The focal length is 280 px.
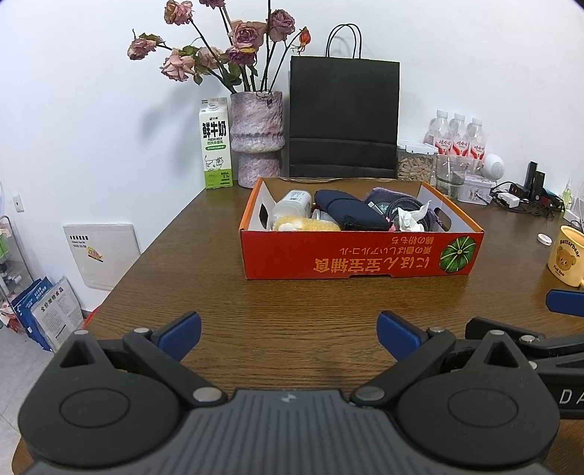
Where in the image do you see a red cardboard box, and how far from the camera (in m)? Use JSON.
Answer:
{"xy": [358, 256], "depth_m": 0.331}

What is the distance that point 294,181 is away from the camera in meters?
0.52

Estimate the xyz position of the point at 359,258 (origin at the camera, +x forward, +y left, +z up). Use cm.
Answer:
(33.3, -8.2, -2.5)

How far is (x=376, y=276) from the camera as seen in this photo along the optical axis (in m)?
0.35

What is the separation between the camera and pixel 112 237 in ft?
3.01

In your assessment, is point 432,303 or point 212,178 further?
point 212,178

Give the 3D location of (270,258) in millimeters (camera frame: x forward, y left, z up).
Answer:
(334, 26, -25)

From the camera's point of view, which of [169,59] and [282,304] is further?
[169,59]

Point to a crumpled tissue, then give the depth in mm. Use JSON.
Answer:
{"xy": [412, 219], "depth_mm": 396}

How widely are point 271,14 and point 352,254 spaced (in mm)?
496

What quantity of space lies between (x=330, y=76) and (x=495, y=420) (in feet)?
2.16

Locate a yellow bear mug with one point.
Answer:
(568, 260)

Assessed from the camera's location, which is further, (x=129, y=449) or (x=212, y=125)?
(x=212, y=125)

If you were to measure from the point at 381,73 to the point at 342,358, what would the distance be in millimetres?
584

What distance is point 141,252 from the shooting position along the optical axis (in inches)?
37.37

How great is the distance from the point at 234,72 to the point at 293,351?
0.60m

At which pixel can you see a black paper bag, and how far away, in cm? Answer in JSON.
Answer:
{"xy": [343, 119], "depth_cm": 59.3}

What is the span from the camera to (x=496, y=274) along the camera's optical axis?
0.35m

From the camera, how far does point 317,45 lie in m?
0.60

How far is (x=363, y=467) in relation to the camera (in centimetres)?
3.3

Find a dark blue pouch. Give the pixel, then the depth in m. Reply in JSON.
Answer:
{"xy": [347, 212], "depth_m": 0.354}

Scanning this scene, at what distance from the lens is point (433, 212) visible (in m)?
0.43

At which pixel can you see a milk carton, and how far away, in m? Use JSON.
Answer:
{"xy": [215, 145], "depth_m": 0.652}
